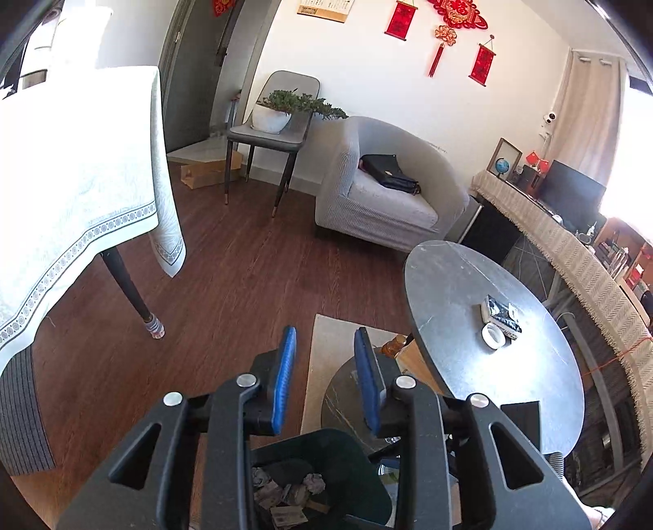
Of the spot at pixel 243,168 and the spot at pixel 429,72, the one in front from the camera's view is the spot at pixel 429,72.
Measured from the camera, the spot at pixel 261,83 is 1.30 m away.
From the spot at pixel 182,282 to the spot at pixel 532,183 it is 2.25 m.
